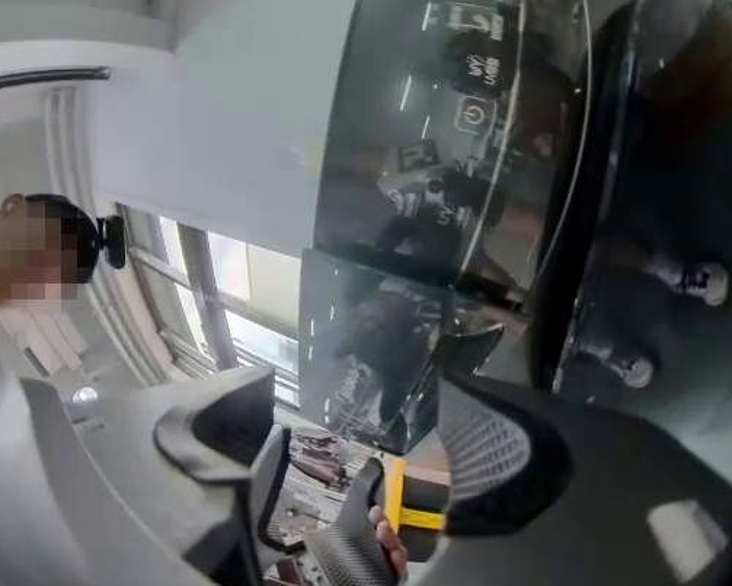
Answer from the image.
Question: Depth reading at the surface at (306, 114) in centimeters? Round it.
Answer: 71 cm

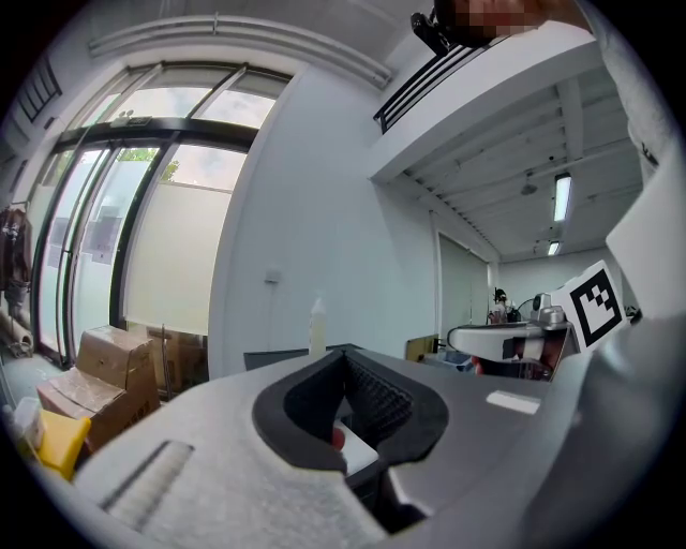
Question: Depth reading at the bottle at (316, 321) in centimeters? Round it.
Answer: 66 cm

